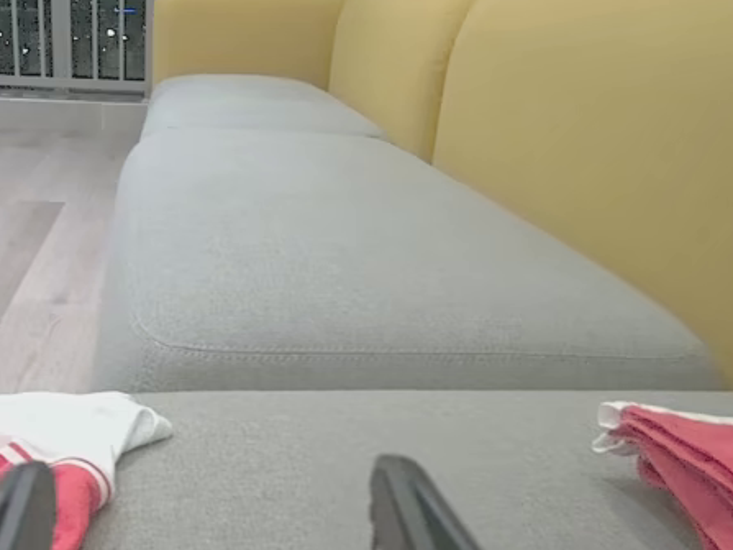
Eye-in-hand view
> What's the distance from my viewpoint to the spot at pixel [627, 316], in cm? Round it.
It's roughly 81 cm from the lens.
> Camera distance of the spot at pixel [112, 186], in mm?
Depth: 2750 mm.
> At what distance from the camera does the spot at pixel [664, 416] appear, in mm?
The camera is 398 mm from the spot at pixel [664, 416].
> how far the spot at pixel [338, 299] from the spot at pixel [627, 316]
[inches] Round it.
My estimate is 11 in.
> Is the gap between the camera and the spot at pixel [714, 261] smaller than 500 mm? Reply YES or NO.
NO
